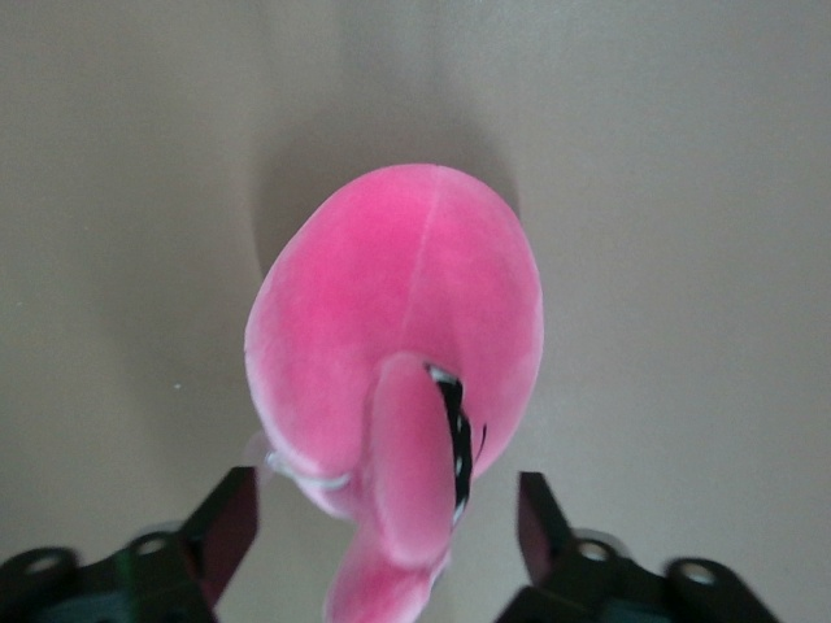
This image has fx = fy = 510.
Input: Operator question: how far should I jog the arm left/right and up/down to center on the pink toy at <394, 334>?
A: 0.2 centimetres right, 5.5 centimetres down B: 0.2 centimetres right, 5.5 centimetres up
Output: B
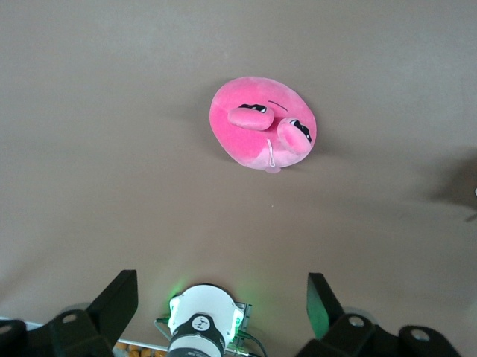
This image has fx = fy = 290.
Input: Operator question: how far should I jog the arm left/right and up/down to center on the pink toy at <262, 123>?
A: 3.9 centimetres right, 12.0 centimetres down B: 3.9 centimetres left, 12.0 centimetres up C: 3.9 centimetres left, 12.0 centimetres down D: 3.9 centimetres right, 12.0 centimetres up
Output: D
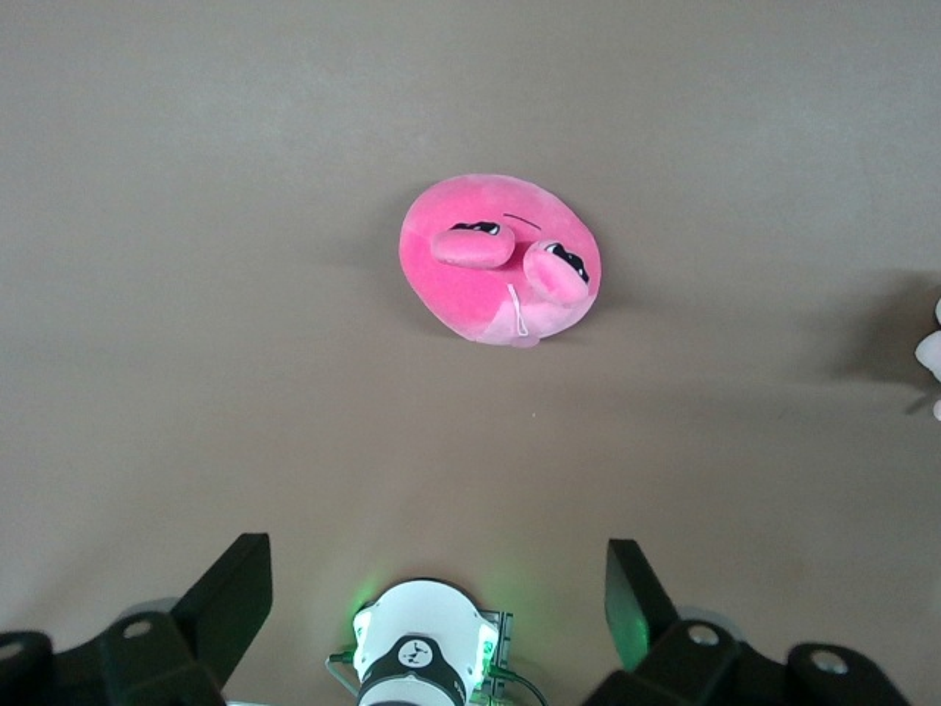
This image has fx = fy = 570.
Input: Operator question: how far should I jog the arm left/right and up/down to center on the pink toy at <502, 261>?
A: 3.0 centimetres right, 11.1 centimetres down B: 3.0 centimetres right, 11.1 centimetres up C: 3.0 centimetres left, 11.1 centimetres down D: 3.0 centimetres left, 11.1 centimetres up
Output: B
